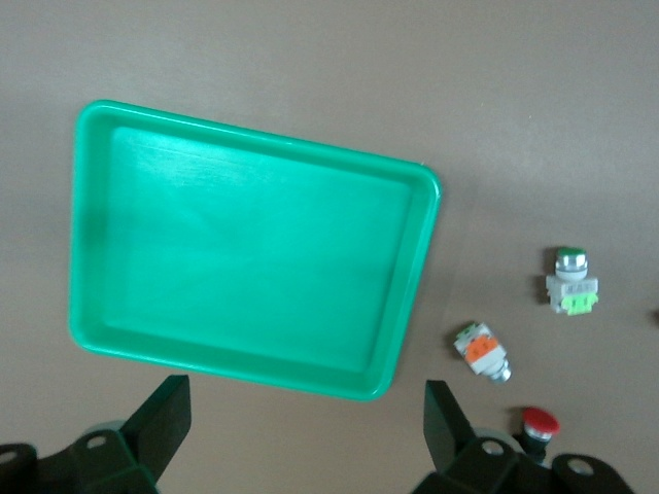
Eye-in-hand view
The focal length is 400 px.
Width-wise, the orange-block button at (483, 351) comes in at 3.8 cm.
Relative to the camera, the green tray sits at a depth of 40.7 cm.
The distance from the camera to the green-block button at (573, 283) comes out to 39.4 cm.
Tip to tip, the orange-block button at (483, 351) measures about 6.7 cm.
